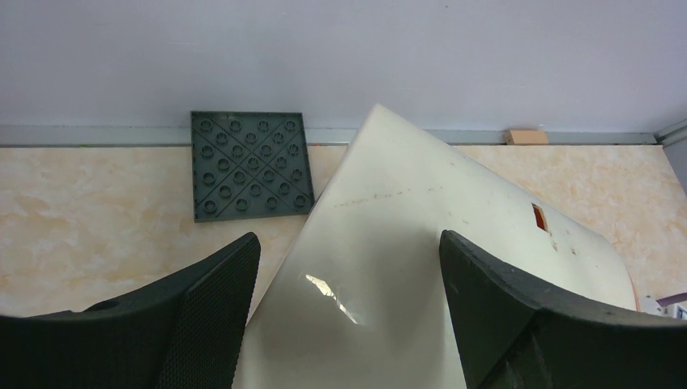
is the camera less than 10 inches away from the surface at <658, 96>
no
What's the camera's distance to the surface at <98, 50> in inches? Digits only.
11.6
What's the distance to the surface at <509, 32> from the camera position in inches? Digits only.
14.2
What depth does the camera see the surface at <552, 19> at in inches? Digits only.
13.8
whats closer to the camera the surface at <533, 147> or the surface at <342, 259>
surface at <342, 259>
